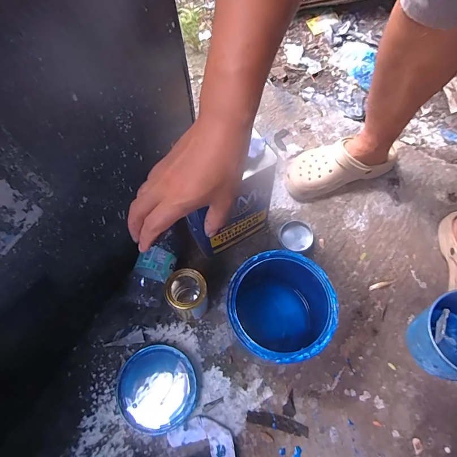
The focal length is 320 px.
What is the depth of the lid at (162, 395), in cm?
61.1
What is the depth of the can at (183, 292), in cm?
62.5
